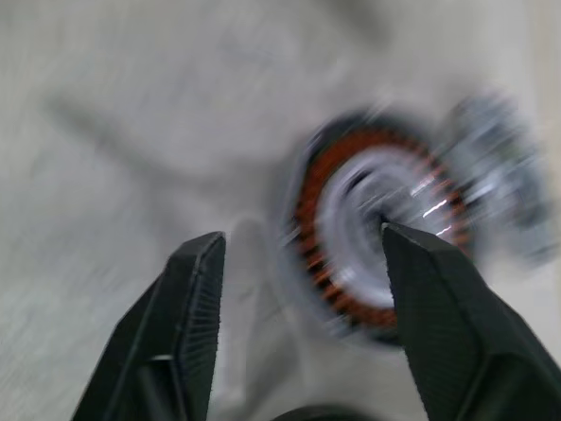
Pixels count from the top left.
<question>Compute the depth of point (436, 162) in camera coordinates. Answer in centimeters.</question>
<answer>About 17.0 centimeters</answer>
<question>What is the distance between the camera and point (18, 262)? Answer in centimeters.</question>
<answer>About 11.0 centimeters</answer>
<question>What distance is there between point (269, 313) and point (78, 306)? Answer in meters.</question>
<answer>About 0.063 meters</answer>
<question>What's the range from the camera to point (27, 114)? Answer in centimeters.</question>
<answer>About 11.8 centimeters</answer>
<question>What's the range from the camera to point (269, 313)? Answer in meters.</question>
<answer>About 0.134 meters</answer>
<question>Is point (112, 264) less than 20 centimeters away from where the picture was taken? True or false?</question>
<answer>True</answer>
